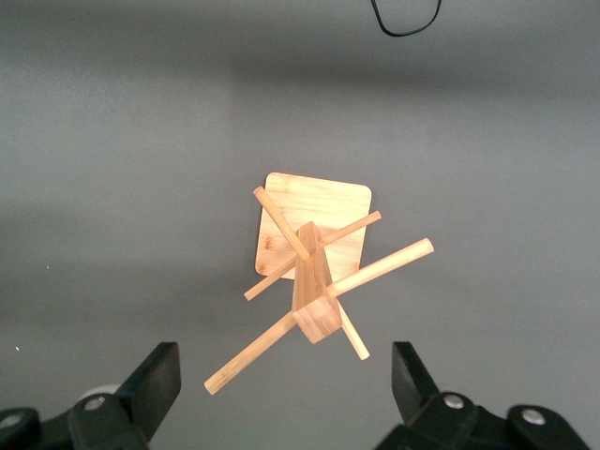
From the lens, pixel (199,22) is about 537 millimeters away.
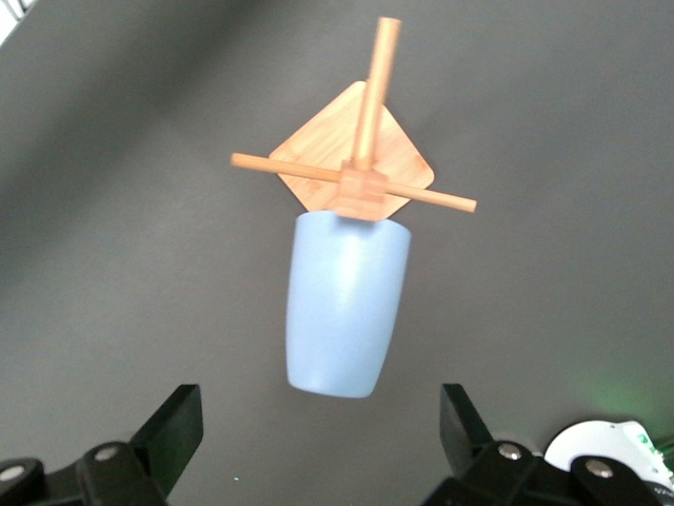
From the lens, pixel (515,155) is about 549 millimeters away.
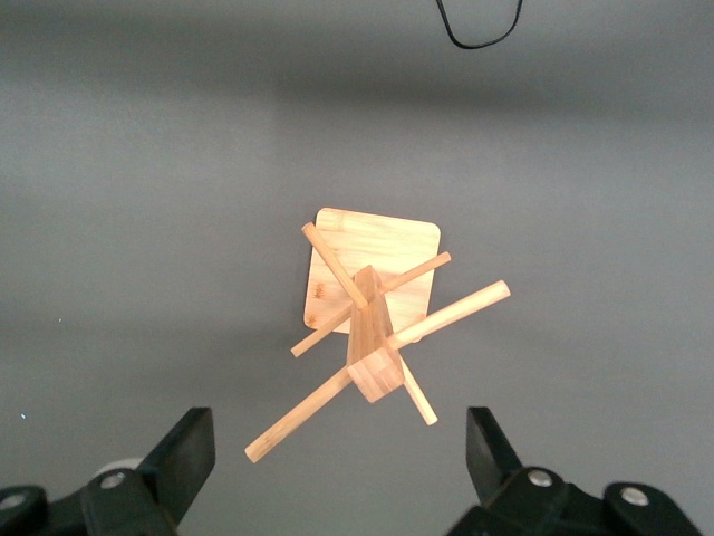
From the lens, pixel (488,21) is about 548 millimeters away.
